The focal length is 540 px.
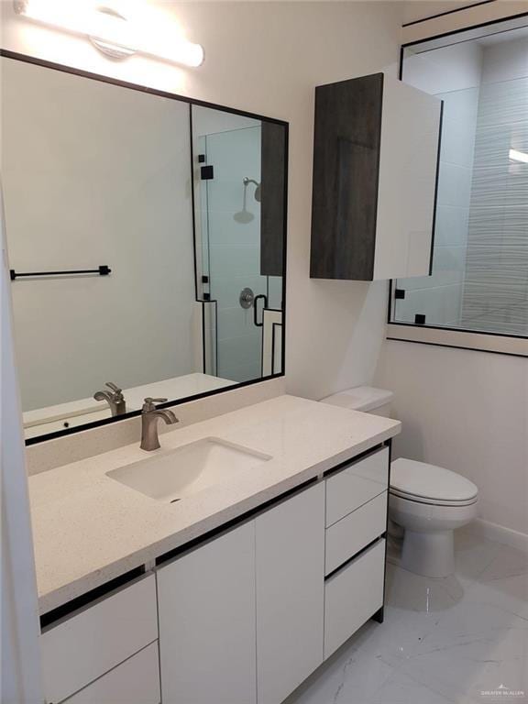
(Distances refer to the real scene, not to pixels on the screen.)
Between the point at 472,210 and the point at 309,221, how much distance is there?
1.06 m

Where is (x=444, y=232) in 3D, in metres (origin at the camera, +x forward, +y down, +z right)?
(2.88, -0.64, 0.96)

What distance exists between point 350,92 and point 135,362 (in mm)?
1362

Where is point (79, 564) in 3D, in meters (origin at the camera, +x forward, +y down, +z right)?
(1.08, 0.43, -0.37)

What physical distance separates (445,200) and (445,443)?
4.21 ft

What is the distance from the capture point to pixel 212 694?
1371 mm

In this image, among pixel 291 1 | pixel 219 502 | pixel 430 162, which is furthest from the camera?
pixel 430 162

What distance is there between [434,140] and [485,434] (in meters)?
1.44

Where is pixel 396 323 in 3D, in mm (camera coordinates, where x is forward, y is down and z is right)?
(2924, -157, 721)

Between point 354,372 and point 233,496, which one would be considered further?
point 354,372

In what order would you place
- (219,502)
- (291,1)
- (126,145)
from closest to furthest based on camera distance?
(219,502), (126,145), (291,1)

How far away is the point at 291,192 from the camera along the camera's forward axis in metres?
2.21

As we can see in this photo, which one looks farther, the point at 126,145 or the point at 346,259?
the point at 346,259

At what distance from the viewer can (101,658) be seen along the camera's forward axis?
109cm

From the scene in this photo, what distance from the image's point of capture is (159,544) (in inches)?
45.8

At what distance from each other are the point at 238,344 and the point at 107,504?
3.07 feet

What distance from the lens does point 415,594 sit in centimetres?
231

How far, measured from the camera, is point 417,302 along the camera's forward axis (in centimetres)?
291

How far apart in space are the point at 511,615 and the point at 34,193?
2.32 m

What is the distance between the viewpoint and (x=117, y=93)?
1580mm

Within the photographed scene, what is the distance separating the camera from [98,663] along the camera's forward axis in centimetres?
109

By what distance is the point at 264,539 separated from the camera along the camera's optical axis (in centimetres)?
146
